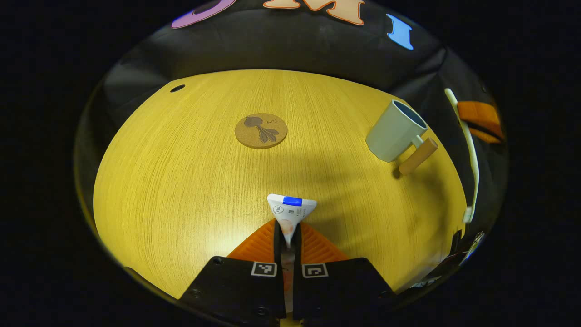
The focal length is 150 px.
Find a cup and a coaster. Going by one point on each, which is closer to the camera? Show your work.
Cup: at (400, 127), depth: about 15.3 cm
Coaster: at (261, 130), depth: about 21.6 cm
Compare the depths: 15.3 < 21.6
Closer to the camera: cup
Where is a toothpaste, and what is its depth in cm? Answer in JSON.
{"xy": [291, 209], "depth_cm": 13.1}
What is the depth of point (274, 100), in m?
0.277
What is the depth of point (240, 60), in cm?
34.4
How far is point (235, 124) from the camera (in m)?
0.224
